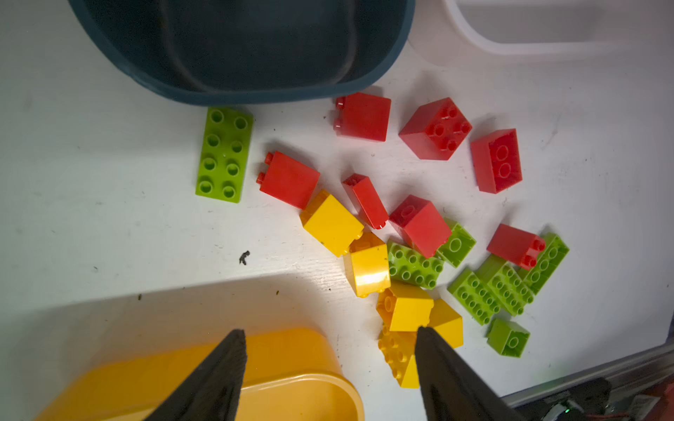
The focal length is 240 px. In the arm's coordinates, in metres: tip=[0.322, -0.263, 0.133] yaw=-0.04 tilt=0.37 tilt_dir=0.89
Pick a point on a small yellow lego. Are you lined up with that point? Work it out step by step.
Small yellow lego: at (328, 221)
Spot straight below the gripper: (302, 243)
Gap right in the picture ≈ 0.017 m
Gap up in the picture ≈ 0.024 m
Picture right, in the arm's axes = (cos(yaw), sin(yaw)) = (cos(-0.04), sin(-0.04)) = (0.999, -0.040)
Picture up, in the arm's axes = (-sin(yaw), cos(yaw)) = (0.040, 0.999)
Move = gap right × picture right + gap up × picture up = 0.017 × (0.999, -0.040) + 0.024 × (0.040, 0.999) = (0.018, 0.023) m
Target = tip + move = (0.322, -0.263) + (0.018, 0.023) = (0.340, -0.240) m
Distance to move = √(0.018² + 0.023²) = 0.029 m
Lined up (within 0.02 m)? 0.029 ≥ 0.02, so no
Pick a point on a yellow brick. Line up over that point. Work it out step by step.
Yellow brick: at (445, 322)
Spot straight below the gripper: (302, 243)
Gap right in the picture ≈ 0.133 m
Gap up in the picture ≈ -0.078 m
Picture right, in the arm's axes = (cos(yaw), sin(yaw)) = (cos(-0.04), sin(-0.04)) = (0.999, -0.040)
Picture up, in the arm's axes = (-sin(yaw), cos(yaw)) = (0.040, 0.999)
Move = gap right × picture right + gap up × picture up = 0.133 × (0.999, -0.040) + (-0.078) × (0.040, 0.999) = (0.130, -0.083) m
Target = tip + move = (0.322, -0.263) + (0.130, -0.083) = (0.452, -0.346) m
Distance to move = √(0.130² + (-0.083)²) = 0.154 m
Lined up already (within 0.02 m)? 0.154 ≥ 0.02, so no
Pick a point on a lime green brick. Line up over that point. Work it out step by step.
Lime green brick: at (225, 146)
Spot straight below the gripper: (302, 243)
Gap right in the picture ≈ -0.056 m
Gap up in the picture ≈ 0.078 m
Picture right, in the arm's axes = (cos(yaw), sin(yaw)) = (cos(-0.04), sin(-0.04)) = (0.999, -0.040)
Picture up, in the arm's axes = (-sin(yaw), cos(yaw)) = (0.040, 0.999)
Move = gap right × picture right + gap up × picture up = -0.056 × (0.999, -0.040) + 0.078 × (0.040, 0.999) = (-0.053, 0.080) m
Target = tip + move = (0.322, -0.263) + (-0.053, 0.080) = (0.269, -0.183) m
Distance to move = √((-0.053)² + 0.080²) = 0.096 m
Lined up already (within 0.02 m)? 0.096 ≥ 0.02, so no
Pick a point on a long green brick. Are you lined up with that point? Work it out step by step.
Long green brick: at (534, 276)
Spot straight below the gripper: (302, 243)
Gap right in the picture ≈ 0.267 m
Gap up in the picture ≈ -0.057 m
Picture right, in the arm's axes = (cos(yaw), sin(yaw)) = (cos(-0.04), sin(-0.04)) = (0.999, -0.040)
Picture up, in the arm's axes = (-sin(yaw), cos(yaw)) = (0.040, 0.999)
Move = gap right × picture right + gap up × picture up = 0.267 × (0.999, -0.040) + (-0.057) × (0.040, 0.999) = (0.264, -0.068) m
Target = tip + move = (0.322, -0.263) + (0.264, -0.068) = (0.586, -0.331) m
Distance to move = √(0.264² + (-0.068)²) = 0.273 m
Lined up (within 0.02 m)? 0.273 ≥ 0.02, so no
